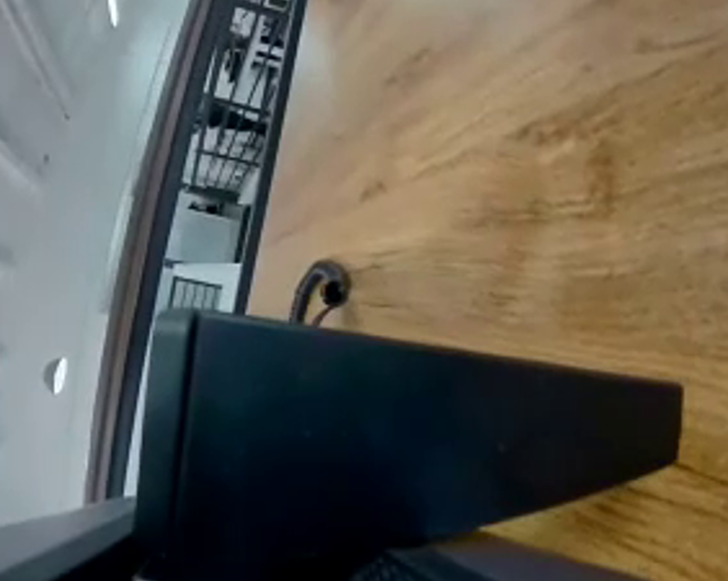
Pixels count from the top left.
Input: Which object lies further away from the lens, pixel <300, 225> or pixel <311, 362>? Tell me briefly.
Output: Pixel <300, 225>, it's more distant.
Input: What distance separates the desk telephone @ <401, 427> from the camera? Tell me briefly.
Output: Somewhere near 7.6 centimetres.
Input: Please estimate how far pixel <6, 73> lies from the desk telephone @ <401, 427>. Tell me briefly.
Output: I get 514.0 centimetres.
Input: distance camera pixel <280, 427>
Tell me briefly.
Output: Depth: 6.9 centimetres.
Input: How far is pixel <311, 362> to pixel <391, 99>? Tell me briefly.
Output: Looks like 29.9 centimetres.
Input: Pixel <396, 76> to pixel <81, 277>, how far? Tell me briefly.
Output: I'd say 545.1 centimetres.
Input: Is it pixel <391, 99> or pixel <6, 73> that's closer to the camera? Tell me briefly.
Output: Pretty sure it's pixel <391, 99>.
